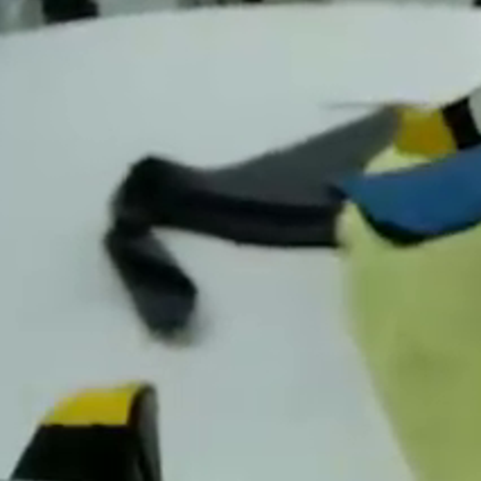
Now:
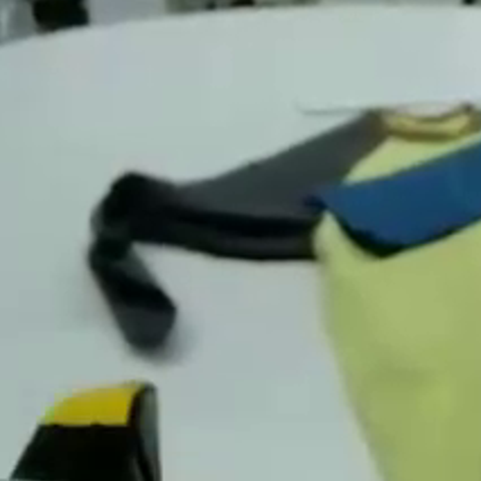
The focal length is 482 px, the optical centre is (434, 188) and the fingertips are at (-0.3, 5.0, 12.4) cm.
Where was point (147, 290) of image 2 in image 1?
[168, 272]
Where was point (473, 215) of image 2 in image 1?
out of view
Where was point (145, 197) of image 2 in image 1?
[164, 182]
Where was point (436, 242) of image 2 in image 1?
[458, 233]
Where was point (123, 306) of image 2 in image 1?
[142, 289]
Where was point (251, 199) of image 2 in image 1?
[272, 187]
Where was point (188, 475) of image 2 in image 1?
[211, 457]
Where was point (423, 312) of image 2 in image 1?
[445, 302]
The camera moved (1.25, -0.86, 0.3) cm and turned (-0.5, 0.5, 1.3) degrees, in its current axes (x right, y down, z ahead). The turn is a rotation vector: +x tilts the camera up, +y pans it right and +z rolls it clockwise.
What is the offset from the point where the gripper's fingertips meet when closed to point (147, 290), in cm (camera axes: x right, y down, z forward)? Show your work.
Same point in image 1: (168, 272)
Lens distortion: too large to triangulate
Depth by eye ≈ 23.2 cm
Right of the camera ≈ -16.2 cm
Down from the camera ≈ 5.8 cm
Offset = (right, down, depth) − fingertips = (-16.2, 5.8, 23.2) − (-0.3, 5.0, 12.4) = (-15.9, 0.8, 10.8) cm
If I closed now, would that point be between the fingertips? no
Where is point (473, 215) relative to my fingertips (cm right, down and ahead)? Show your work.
Same point in image 1: out of view, so can't triangulate
Depth by eye ≈ 35.8 cm
Right of the camera = (x − centre x) × depth / focal length = (473 − 434) × 35.8 / 482 = 2.9 cm
Down from the camera = (y − centre y) × depth / focal length = (215 − 188) × 35.8 / 482 = 2.0 cm
Offset = (right, down, depth) − fingertips = (2.9, 2.0, 35.8) − (-0.3, 5.0, 12.4) = (3.2, -3.0, 23.4) cm
If I closed now, would that point be between the fingertips? no
